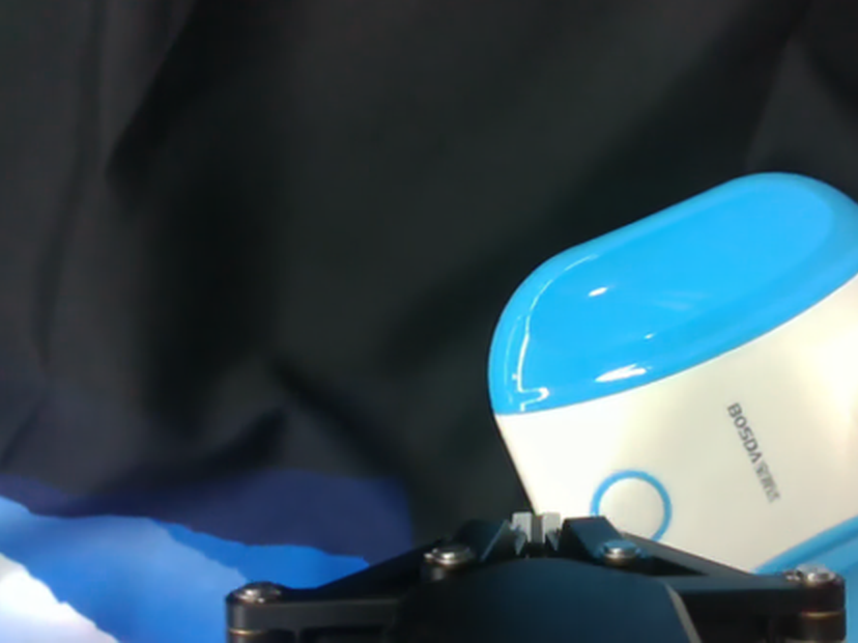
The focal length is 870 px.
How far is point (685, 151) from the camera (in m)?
0.324
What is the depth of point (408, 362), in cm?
30.6
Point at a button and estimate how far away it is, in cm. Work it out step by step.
Pixel: (630, 501)
Edge pixels: (600, 485), (669, 519)
Size in the image = sqrt((669 - 600)^2 + (519 - 485)^2) = 77 px
Real size ≈ 2.5 cm
Depth = focal length * real size / size in the image = 870 * 2.5 / 77 = 28.2 cm
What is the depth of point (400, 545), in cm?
30.4
